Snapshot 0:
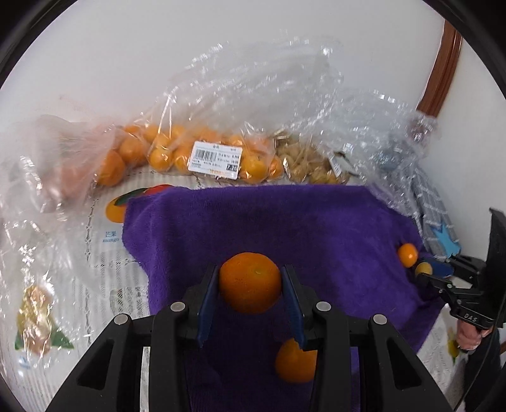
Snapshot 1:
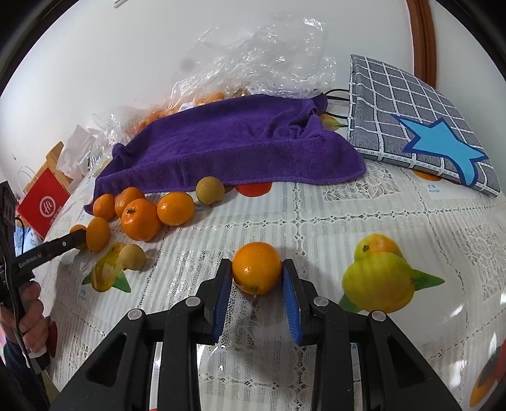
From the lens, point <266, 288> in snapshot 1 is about 10.5 centimetres away.
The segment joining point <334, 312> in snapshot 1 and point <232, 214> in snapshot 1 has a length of 12.4 centimetres.
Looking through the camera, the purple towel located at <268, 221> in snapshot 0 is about 18.9 centimetres away.
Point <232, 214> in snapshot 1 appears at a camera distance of 17.2 centimetres.
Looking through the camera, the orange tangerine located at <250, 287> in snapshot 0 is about 10.1 centimetres away.
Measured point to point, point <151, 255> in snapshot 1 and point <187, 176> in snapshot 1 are 9.0 centimetres apart.
